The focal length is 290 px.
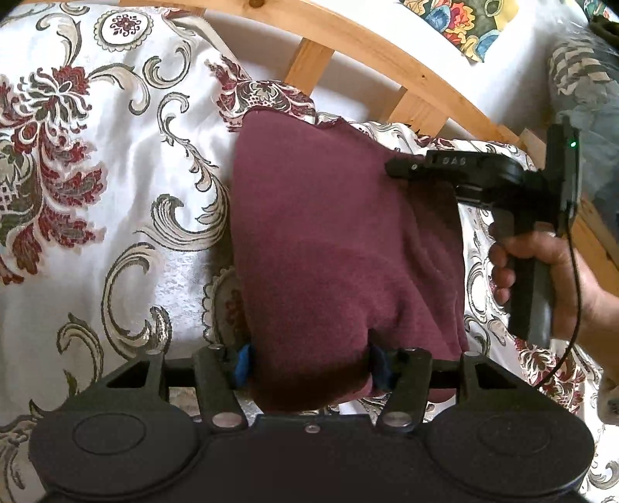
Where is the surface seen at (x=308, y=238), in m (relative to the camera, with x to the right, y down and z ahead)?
(-0.003, -0.017, 0.167)

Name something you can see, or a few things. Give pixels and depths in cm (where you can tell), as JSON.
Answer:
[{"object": "white floral bedspread", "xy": [115, 154], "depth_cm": 16.5}, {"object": "maroon knit garment", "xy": [341, 240], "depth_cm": 17.5}, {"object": "cable", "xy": [578, 290]}]

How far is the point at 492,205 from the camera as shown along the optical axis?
21.1 centimetres

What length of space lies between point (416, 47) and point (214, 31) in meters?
0.34

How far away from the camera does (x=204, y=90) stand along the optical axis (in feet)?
0.79

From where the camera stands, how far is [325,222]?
18.2cm

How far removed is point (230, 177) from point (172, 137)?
6.6 centimetres

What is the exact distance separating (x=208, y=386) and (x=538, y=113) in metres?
0.88

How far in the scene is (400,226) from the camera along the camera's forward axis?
0.711 feet

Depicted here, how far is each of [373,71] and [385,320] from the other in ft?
1.29

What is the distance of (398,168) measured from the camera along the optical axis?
245 mm

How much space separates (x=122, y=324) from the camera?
13.0 cm

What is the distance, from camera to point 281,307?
5.49 inches

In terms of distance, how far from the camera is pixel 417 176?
9.31 inches

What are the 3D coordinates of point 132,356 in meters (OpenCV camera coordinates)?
(-0.095, 0.047, 0.125)

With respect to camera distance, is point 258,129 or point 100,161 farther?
point 258,129

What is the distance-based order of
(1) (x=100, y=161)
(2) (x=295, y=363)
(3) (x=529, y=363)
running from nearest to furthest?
(2) (x=295, y=363) → (1) (x=100, y=161) → (3) (x=529, y=363)

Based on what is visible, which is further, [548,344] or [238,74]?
[238,74]
